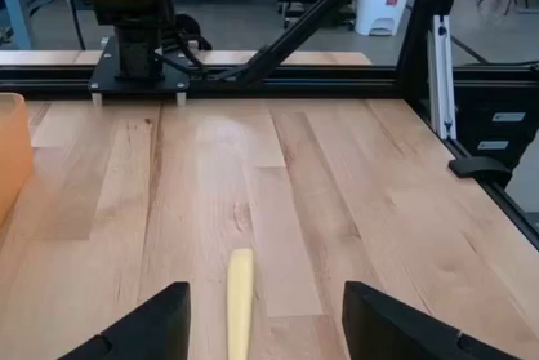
Q: What's the approach-axis offset to the knife @ (240, 270) from the fingertips? No need to be exact. Tell me briefly.
A: It's 19cm.
